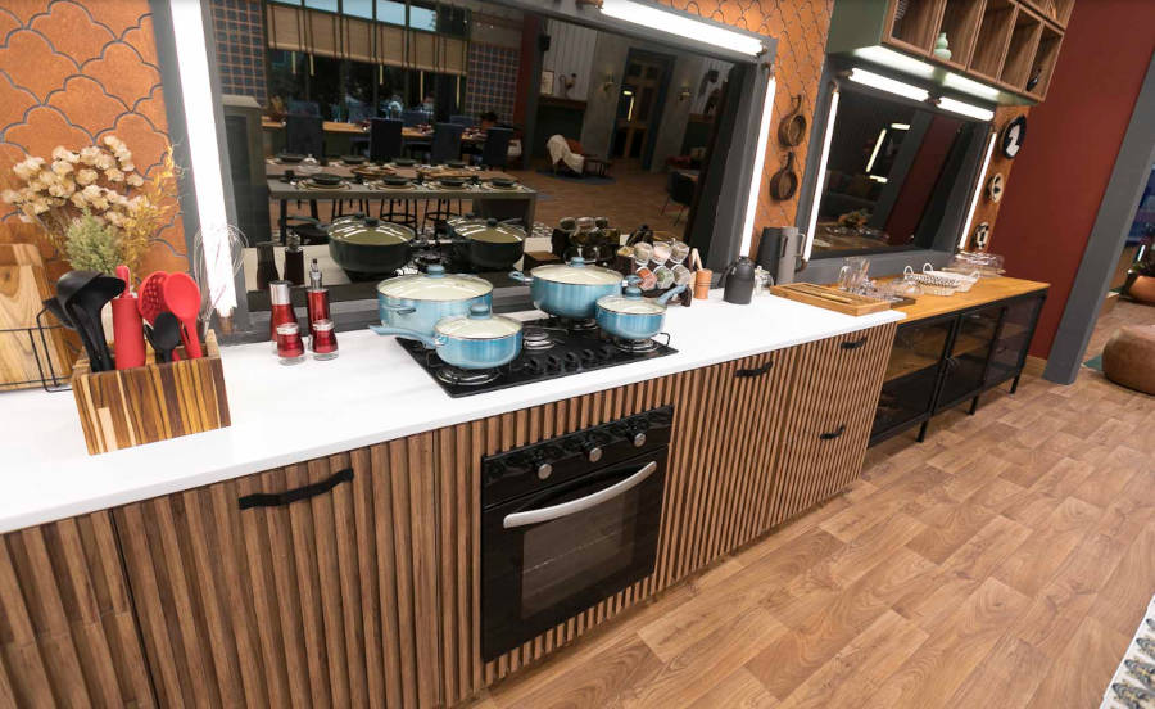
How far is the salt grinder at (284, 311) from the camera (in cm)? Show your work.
Edges: (276, 280), (276, 342)
Actual size ≈ 15.4 cm
Size in the image = 342 - 280 = 62 px
Focal length ≈ 570 px
Distance = focal length · actual size / size in the image = 570 · 15.4 / 62 = 141.6 cm
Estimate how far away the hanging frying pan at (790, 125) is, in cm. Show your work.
Edges: (799, 95), (788, 148)
Actual size ≈ 24.4 cm
Size in the image = √((799 - 788)² + (148 - 95)²) = 54 px
Distance = focal length · actual size / size in the image = 570 · 24.4 / 54 = 257.6 cm
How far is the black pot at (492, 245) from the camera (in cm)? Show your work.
Edges: (452, 236), (527, 236)
Actual size ≈ 25.5 cm
Size in the image = 527 - 452 = 75 px
Distance = focal length · actual size / size in the image = 570 · 25.5 / 75 = 193.8 cm
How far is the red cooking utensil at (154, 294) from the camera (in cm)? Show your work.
Edges: (151, 273), (153, 323)
Actual size ≈ 9.8 cm
Size in the image = √((153 - 151)² + (323 - 273)²) = 50 px
Distance = focal length · actual size / size in the image = 570 · 9.8 / 50 = 111.7 cm
